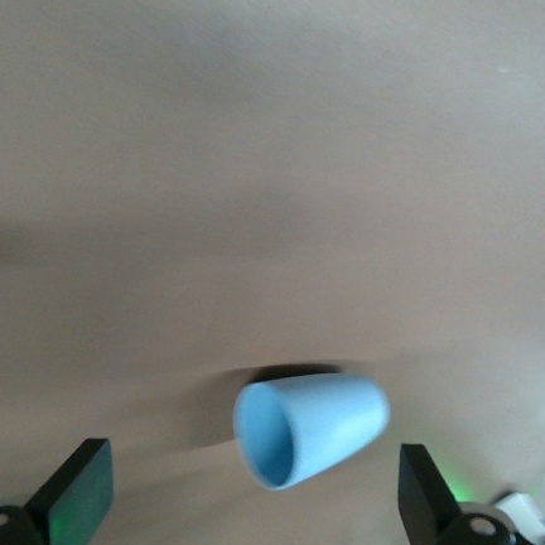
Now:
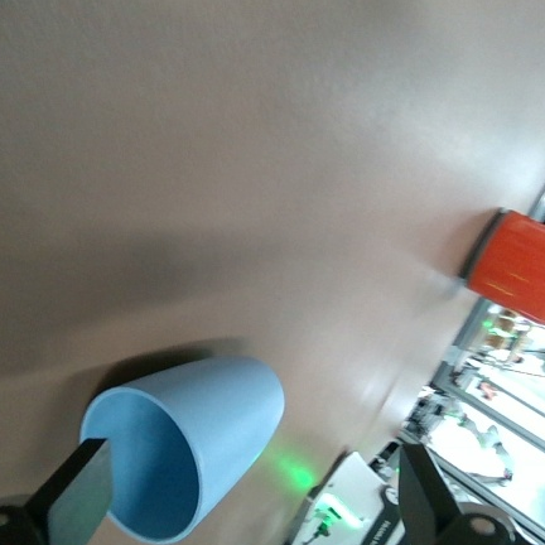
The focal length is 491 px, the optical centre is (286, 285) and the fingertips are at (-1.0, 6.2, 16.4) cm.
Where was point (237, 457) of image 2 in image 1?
[331, 446]
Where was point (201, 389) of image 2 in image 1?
[314, 392]
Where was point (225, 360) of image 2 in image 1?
[345, 376]
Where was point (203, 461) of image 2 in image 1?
[299, 440]
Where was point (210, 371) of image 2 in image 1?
[326, 381]
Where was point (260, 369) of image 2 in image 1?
[367, 385]
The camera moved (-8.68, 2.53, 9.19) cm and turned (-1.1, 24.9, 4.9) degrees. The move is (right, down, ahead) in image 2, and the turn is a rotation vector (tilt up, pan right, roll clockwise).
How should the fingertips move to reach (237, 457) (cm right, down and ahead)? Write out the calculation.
In image 1: (331, 446)
Lens distortion: small
With the camera's turn undone = (331, 446) rotated by (1.1, -24.9, -4.9) degrees = (126, 448)
Parallax in x = 126 - 237 = -111 px
Pixels from centre = 126 - 286 = -160 px
Depth = (focal length * move right - pixels from centre * move ahead) / parallax = (491 * (-8.68) - (-160) * 9.19) / (-111) = (-4261.88 - (-1470.4)) / (-111) = -2791.48 / (-111) = 25.1 cm
Right of the camera = (x - centre x) * depth / focal length = (237 - 286) * 25.1 / 491 = -2.5 cm
Down from the camera = (y - centre y) * depth / focal length = (457 - 285) * 25.1 / 491 = 8.8 cm
From the fingertips = (right, down, depth) - fingertips = (-2.5, 8.8, 25.1) - (-1.0, 6.2, 16.4) = (-1.5, 2.6, 8.7) cm
Between the fingers? no
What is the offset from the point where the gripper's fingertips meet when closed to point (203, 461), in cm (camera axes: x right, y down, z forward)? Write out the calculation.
In image 1: (299, 440)
Lens distortion: small
With the camera's turn undone = (299, 440) rotated by (1.1, -24.9, -4.9) degrees = (89, 450)
Parallax in x = 89 - 203 = -114 px
Pixels from centre = 89 - 286 = -197 px
Depth = (focal length * move right - pixels from centre * move ahead) / parallax = (491 * (-8.68) - (-197) * 9.19) / (-114) = (-4261.88 - (-1810.43)) / (-114) = -2451.45 / (-114) = 21.5 cm
Right of the camera = (x - centre x) * depth / focal length = (203 - 286) * 21.5 / 491 = -3.6 cm
Down from the camera = (y - centre y) * depth / focal length = (461 - 285) * 21.5 / 491 = 7.7 cm
From the fingertips = (right, down, depth) - fingertips = (-3.6, 7.7, 21.5) - (-1.0, 6.2, 16.4) = (-2.6, 1.5, 5.1) cm
Between the fingers? no
